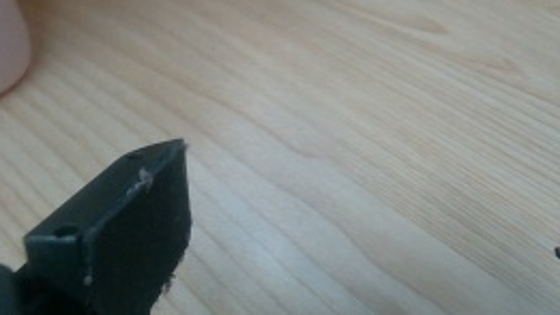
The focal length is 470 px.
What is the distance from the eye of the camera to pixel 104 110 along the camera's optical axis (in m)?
0.168

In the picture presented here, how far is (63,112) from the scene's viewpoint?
0.168 meters

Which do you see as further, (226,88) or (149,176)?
(226,88)

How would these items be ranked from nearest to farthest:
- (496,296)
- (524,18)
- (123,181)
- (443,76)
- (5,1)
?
1. (123,181)
2. (496,296)
3. (5,1)
4. (443,76)
5. (524,18)

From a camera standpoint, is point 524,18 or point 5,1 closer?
point 5,1

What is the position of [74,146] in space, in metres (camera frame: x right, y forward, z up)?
(-0.067, 0.159, 0.004)

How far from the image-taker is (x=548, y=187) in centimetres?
15.2

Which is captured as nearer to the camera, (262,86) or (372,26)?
(262,86)

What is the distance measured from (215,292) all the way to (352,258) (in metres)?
0.040

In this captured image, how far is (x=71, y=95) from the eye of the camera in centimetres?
17.2

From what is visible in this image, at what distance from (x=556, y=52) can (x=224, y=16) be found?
5.80 inches

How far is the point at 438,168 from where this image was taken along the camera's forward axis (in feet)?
0.512

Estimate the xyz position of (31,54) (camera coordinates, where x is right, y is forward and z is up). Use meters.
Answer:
(-0.093, 0.183, 0.039)

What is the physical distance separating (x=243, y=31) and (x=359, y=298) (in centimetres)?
11.9

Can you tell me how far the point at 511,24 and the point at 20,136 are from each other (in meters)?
0.204

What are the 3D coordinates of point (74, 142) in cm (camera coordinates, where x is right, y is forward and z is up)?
(-6.7, 16.0, 0.5)

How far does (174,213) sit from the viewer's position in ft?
0.296

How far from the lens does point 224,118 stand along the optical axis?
167 mm

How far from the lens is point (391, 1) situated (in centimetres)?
21.2

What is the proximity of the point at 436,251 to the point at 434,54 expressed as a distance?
0.091m

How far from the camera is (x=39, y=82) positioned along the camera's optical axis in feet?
0.575

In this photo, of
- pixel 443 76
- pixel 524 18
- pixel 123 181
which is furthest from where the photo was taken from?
pixel 524 18

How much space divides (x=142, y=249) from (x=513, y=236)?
114mm
